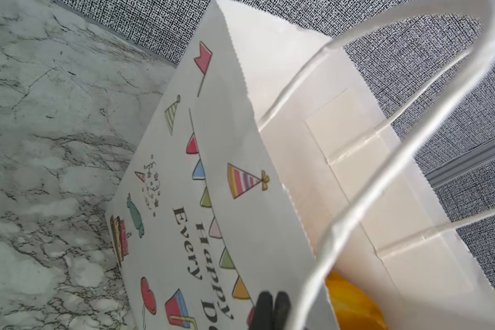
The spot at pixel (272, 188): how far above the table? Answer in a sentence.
Its height is 25.9 centimeters.
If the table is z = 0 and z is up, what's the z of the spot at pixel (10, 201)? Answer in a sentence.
Its height is 0.0 centimeters.
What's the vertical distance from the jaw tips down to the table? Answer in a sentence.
The drop is 23.9 centimeters.
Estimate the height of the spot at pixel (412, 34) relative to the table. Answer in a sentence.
Its height is 28.2 centimeters.
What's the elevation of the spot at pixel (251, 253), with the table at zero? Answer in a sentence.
It's 23.5 centimeters up.
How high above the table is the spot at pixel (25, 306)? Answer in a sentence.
Its height is 0.0 centimeters.
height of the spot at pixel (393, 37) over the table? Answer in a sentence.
It's 25.7 centimeters up.
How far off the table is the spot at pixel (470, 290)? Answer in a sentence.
It's 25.7 centimeters up.
